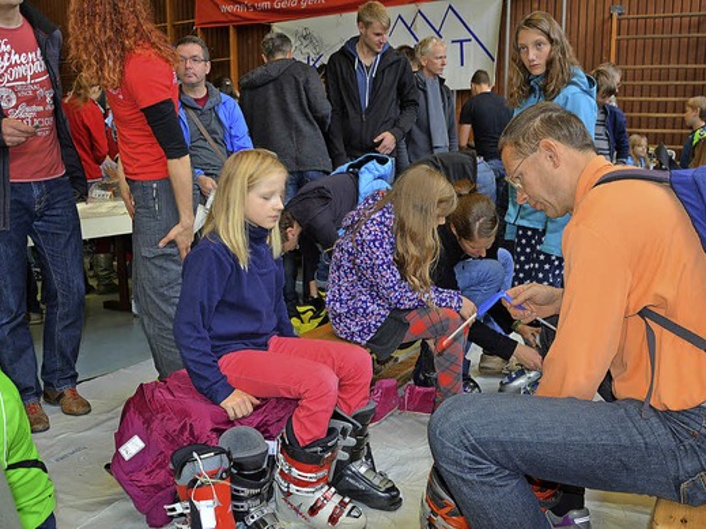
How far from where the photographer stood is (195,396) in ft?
6.90

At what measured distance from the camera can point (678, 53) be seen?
7452 millimetres

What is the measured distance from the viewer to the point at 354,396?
216 cm

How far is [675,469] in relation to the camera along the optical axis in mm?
1361

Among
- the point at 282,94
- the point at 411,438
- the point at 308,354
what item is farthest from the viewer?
the point at 282,94

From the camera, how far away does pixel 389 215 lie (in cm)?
254

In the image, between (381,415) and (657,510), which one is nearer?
(657,510)

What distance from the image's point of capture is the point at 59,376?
9.52 ft

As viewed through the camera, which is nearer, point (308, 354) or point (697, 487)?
point (697, 487)

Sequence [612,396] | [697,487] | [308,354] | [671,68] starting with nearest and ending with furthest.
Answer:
[697,487], [612,396], [308,354], [671,68]

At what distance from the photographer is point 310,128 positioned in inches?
161

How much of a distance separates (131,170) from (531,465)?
5.82 feet

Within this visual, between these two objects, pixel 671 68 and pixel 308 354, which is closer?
pixel 308 354

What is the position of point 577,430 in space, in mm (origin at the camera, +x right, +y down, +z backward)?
(444, 328, -1386)

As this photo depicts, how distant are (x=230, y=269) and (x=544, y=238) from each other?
4.23ft

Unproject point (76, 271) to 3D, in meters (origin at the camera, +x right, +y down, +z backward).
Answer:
(-1.10, 0.03, -2.86)

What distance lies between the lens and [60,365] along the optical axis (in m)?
2.89

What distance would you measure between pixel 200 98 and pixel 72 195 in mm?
868

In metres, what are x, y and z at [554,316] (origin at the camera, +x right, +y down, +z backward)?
(0.58, 0.15, -2.03)

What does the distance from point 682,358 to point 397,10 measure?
7.81 metres

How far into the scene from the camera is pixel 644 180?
1.39 m

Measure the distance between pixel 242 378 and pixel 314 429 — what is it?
27 centimetres

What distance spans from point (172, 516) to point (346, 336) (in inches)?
36.6
